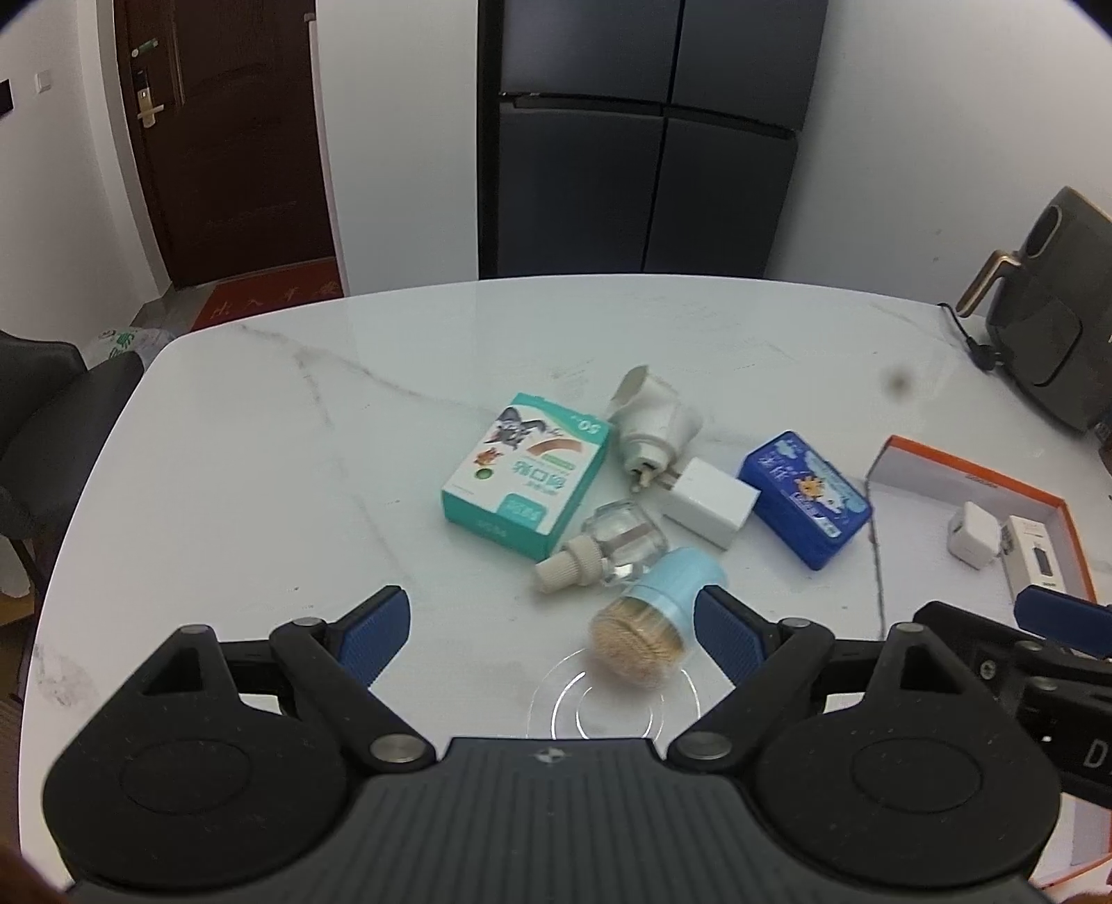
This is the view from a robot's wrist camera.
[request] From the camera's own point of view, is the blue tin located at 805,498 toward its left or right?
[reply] Right
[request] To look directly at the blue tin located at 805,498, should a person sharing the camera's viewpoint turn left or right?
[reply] Right
